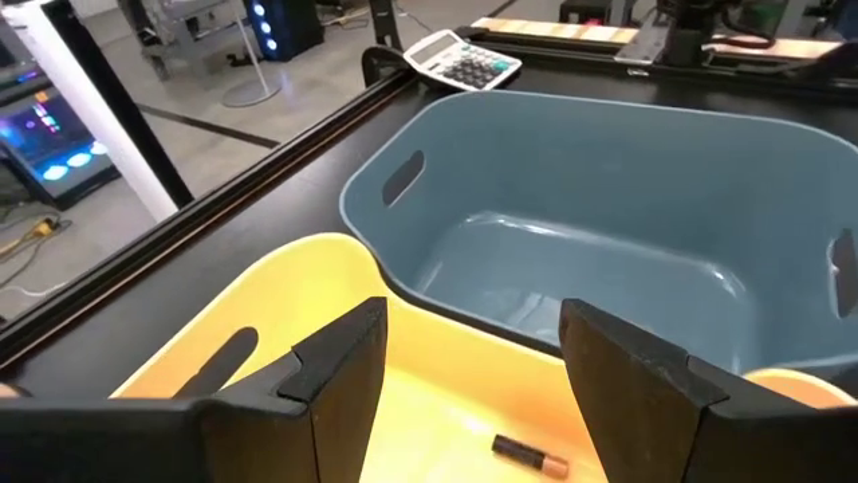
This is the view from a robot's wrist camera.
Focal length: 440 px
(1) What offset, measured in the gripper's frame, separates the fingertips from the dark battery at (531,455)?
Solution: 48 mm to the right, 147 mm down, 101 mm forward.
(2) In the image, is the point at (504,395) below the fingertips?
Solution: Yes.
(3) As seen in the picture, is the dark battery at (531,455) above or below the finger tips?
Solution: Below.
